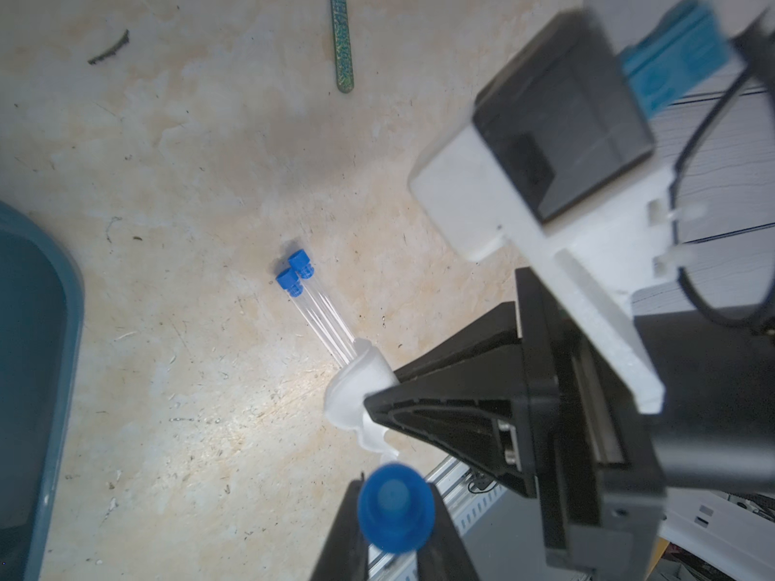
1. If I'm looking through this camera, how far away is the capped test tube? Give it in inches. No need to be exact. Leave out the unit.
3
